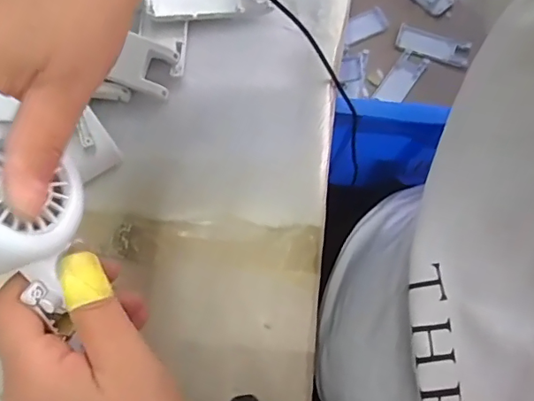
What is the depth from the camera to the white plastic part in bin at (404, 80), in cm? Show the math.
Edge pixels: (417, 56), (385, 101)
Actual size across the line of sight ≈ 8.1 cm
Size in the image = √((417 - 385)² + (101 - 56)²) = 55 px
Focal length ≈ 500 px
Distance from the camera = focal length × actual size / size in the image = 500 × 8.1 / 55 = 73.6 cm
